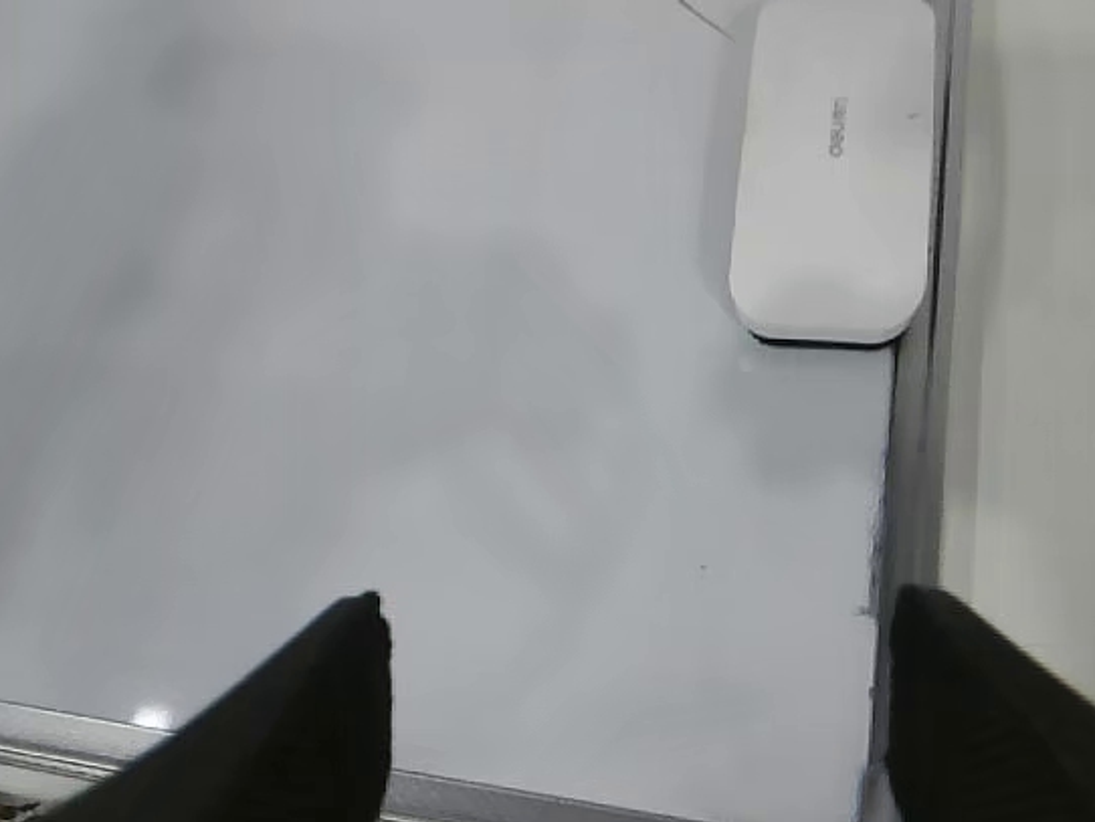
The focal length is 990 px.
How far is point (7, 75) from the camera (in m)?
0.421
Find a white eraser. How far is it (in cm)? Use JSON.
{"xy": [837, 146], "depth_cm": 32.6}
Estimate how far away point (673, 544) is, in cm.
31.6
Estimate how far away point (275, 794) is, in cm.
8.8
